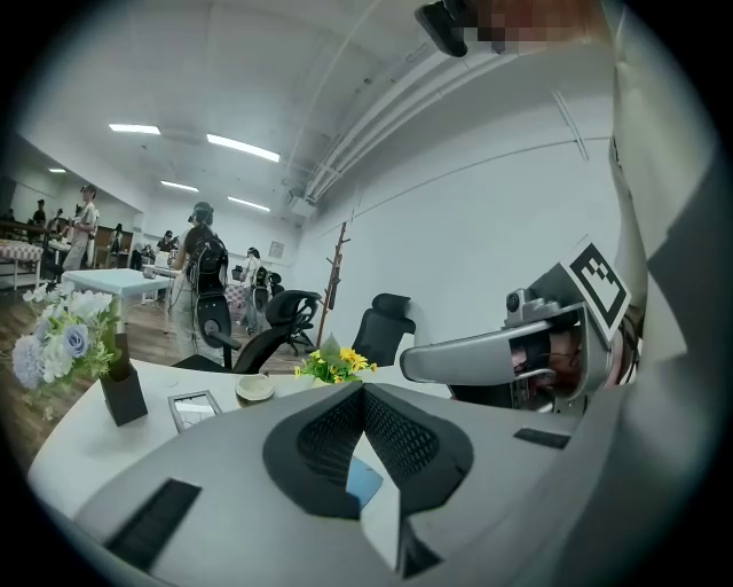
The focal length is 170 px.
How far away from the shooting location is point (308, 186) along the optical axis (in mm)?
3105

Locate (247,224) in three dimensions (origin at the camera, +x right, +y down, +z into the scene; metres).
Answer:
(-3.908, -2.257, 4.899)

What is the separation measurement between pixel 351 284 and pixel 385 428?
2.042 meters

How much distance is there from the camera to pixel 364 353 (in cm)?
125.2

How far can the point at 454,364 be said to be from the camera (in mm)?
90

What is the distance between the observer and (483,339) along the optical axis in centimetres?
8.6

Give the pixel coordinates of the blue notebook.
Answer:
(364, 483)

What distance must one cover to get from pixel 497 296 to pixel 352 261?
170.3 cm

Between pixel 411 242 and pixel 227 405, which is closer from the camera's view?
pixel 227 405

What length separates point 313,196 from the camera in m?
3.264

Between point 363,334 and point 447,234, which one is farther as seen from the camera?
point 363,334

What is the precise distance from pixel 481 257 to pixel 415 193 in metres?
0.917

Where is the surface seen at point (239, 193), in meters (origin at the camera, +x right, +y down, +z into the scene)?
(-3.925, -3.094, 4.274)

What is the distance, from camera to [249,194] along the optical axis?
442.3cm

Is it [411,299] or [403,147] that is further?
[403,147]

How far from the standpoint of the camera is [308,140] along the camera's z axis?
2395 millimetres

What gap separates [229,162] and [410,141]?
14.079 feet

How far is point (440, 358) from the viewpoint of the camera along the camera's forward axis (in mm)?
96
